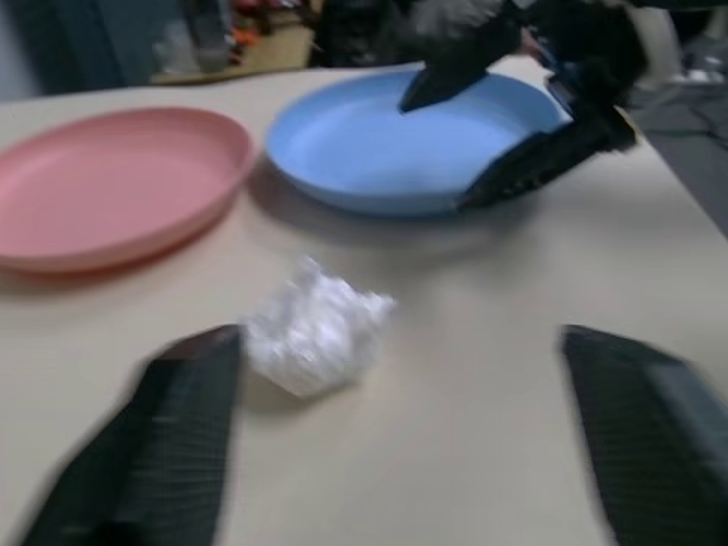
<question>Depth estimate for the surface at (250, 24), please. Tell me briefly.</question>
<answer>Along the camera's viewing axis, the surface at (250, 24) is 47.9 in out.</answer>
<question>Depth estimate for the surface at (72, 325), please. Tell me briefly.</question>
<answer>Along the camera's viewing axis, the surface at (72, 325) is 11.9 in out.</answer>
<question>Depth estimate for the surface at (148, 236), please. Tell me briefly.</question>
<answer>Along the camera's viewing axis, the surface at (148, 236) is 12.8 in out.</answer>
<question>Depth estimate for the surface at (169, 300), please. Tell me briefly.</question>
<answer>Along the camera's viewing axis, the surface at (169, 300) is 12.3 in out.</answer>
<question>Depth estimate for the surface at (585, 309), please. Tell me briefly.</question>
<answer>Along the camera's viewing axis, the surface at (585, 309) is 11.0 in out.</answer>
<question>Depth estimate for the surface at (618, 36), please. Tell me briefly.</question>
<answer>Along the camera's viewing axis, the surface at (618, 36) is 10.6 in out.</answer>
